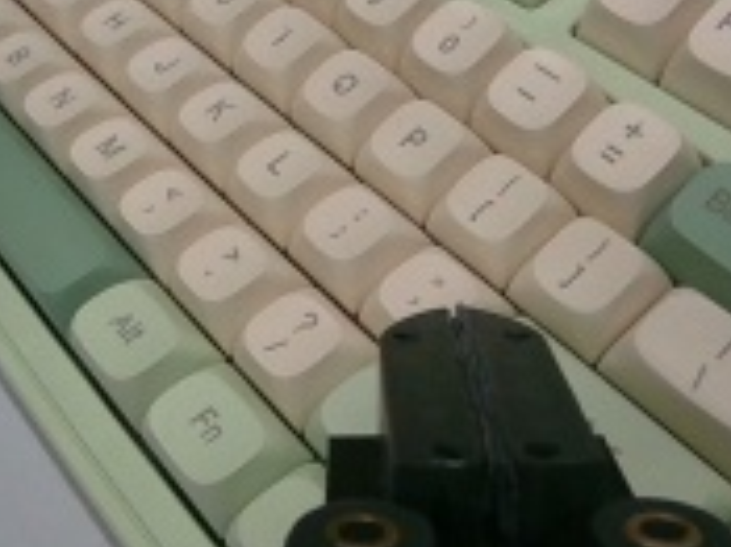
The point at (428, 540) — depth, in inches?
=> ~2.7 inches
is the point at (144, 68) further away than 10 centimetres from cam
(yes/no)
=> yes
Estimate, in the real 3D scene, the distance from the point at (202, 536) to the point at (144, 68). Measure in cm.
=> ~9.3 centimetres
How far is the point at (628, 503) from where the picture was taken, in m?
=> ~0.071 metres
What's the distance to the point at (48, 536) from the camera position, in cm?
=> ~15.8 centimetres
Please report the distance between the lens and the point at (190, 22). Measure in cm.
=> ~18.7 centimetres
